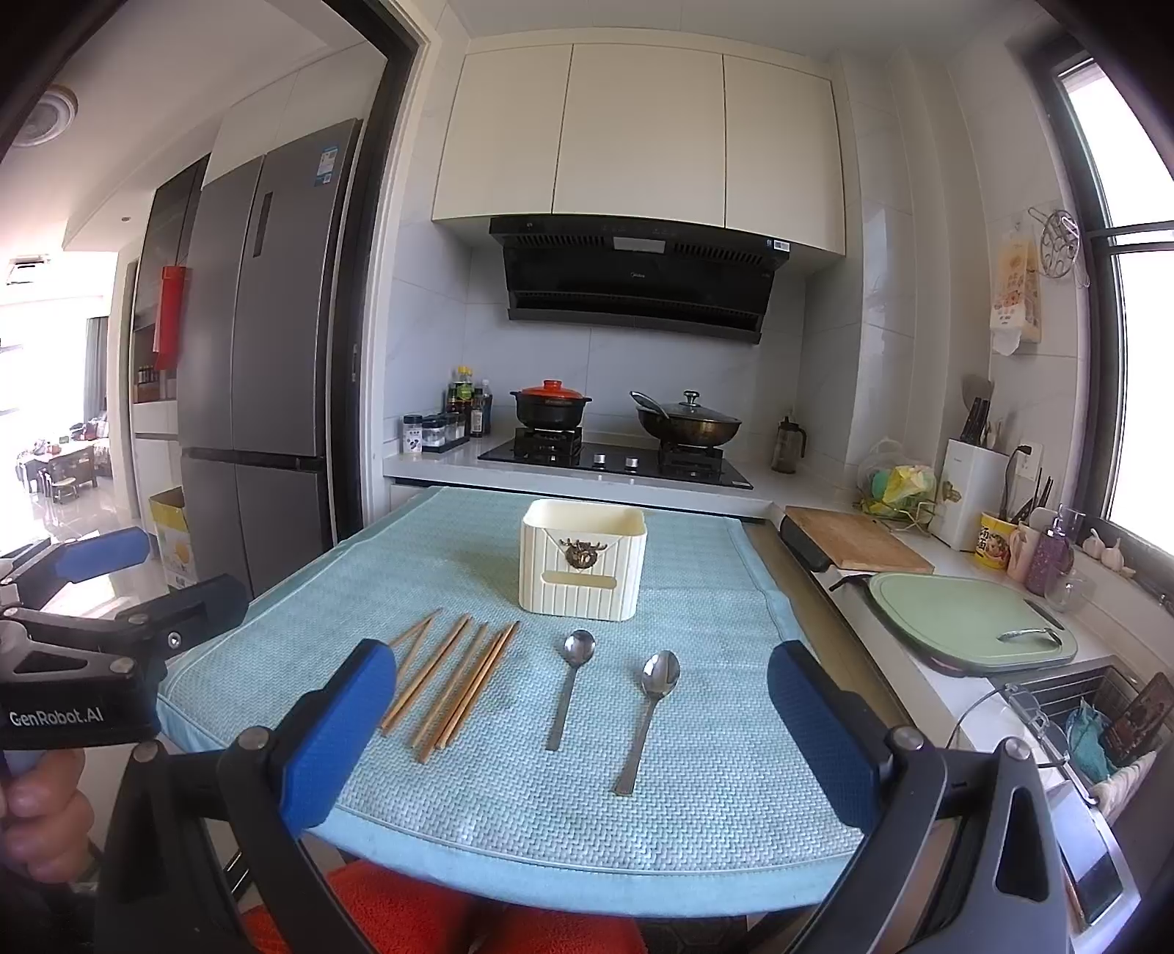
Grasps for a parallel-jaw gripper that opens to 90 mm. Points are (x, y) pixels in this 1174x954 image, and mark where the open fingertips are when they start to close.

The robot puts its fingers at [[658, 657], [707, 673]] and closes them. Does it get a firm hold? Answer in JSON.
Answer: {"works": false, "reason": "slips"}

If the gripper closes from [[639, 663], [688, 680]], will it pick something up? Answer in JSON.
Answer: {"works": true}

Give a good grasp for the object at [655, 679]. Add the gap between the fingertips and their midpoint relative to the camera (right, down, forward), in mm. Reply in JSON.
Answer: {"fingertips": [[633, 677], [685, 683]], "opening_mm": 59, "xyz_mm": [88, 190, 466]}

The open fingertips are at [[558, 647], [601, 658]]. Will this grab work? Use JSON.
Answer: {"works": true}

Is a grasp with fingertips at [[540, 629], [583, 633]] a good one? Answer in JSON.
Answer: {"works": false, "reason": "misses"}

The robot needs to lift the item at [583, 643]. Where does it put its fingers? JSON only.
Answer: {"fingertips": [[556, 650], [602, 655]]}

